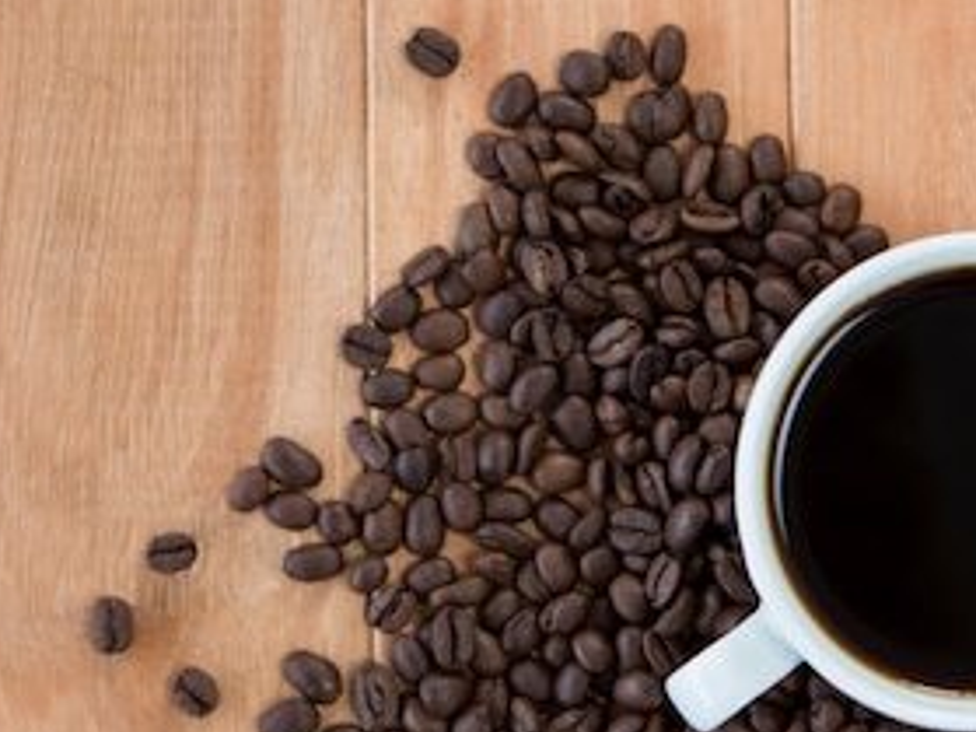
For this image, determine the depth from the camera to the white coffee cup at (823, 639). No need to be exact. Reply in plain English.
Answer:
The distance between the lens and the white coffee cup at (823, 639) is 646 millimetres.
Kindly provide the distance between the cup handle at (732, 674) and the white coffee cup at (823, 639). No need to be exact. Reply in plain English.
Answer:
The direct distance between the cup handle at (732, 674) and the white coffee cup at (823, 639) works out to 18 millimetres.
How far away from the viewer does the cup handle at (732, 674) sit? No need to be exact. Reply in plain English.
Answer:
The distance between the lens and the cup handle at (732, 674) is 650 millimetres.
